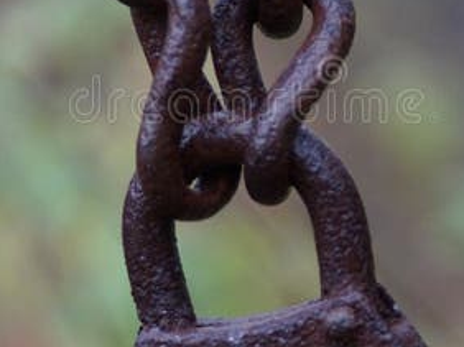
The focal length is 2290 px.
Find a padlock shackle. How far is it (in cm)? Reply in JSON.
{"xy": [306, 181], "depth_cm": 42.1}
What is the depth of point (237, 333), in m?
0.434
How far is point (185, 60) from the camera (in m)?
0.405
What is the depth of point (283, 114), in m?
0.409
